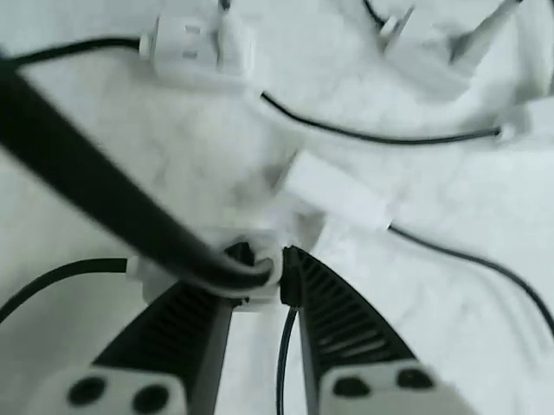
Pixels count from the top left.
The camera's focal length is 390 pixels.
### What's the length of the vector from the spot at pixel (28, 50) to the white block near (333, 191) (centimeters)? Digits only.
16.3

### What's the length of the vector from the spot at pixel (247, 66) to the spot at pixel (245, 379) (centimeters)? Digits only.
14.8

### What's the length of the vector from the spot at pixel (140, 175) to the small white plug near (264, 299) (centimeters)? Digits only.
9.9

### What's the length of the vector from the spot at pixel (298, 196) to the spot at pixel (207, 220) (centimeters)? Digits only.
4.8

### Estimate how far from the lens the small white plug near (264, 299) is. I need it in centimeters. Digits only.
12.8

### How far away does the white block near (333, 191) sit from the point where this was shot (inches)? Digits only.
6.8

